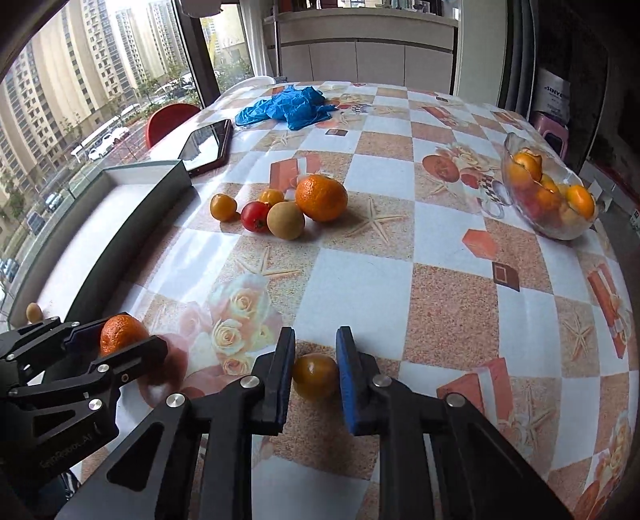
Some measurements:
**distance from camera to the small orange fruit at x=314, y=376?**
Roughly 4.1in.

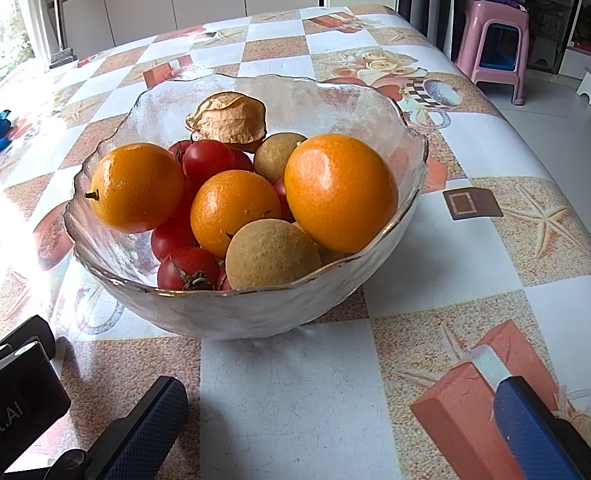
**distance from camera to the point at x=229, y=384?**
Roughly 4.5in.

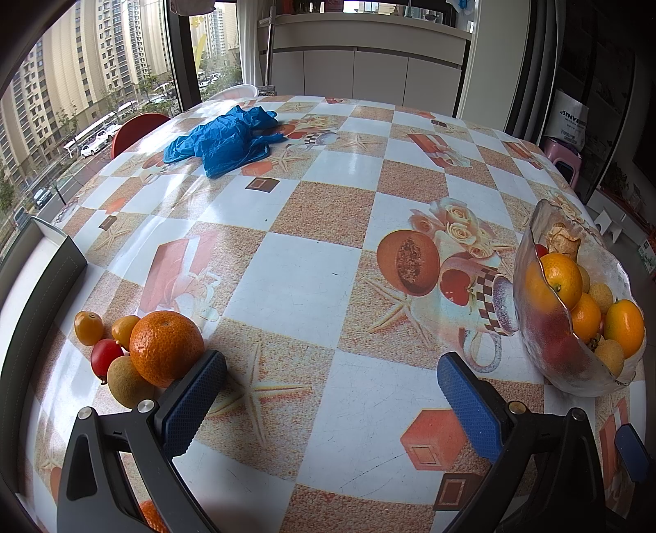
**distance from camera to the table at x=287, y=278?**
Roughly 5.6in.

